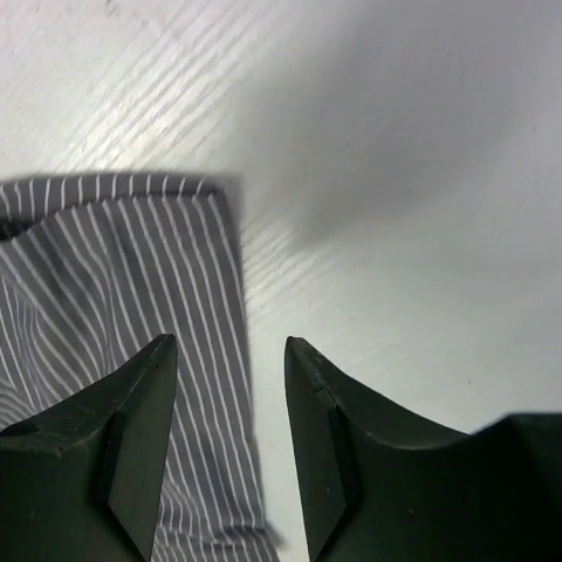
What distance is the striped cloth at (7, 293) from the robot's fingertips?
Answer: about 12.0 centimeters
